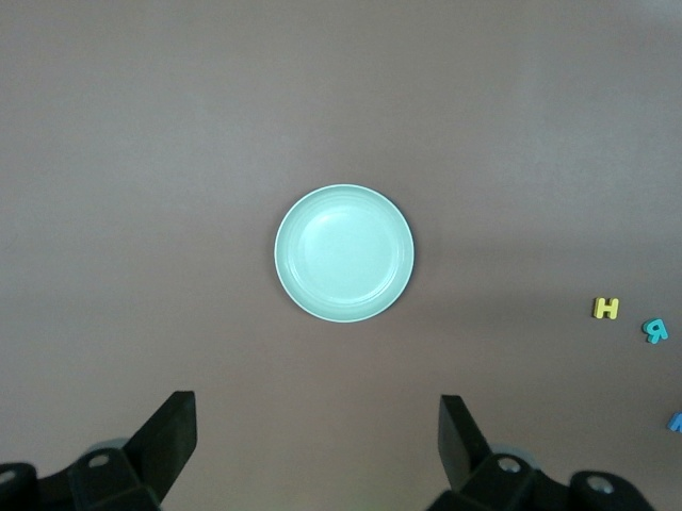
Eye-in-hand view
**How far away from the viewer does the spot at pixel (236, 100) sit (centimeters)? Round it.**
59cm, roughly.

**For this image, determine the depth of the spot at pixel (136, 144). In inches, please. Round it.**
24in, roughly.

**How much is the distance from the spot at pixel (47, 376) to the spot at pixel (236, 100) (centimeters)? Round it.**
roughly 53cm

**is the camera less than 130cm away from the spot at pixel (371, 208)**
yes

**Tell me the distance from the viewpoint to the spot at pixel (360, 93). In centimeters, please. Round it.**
Approximately 58cm.

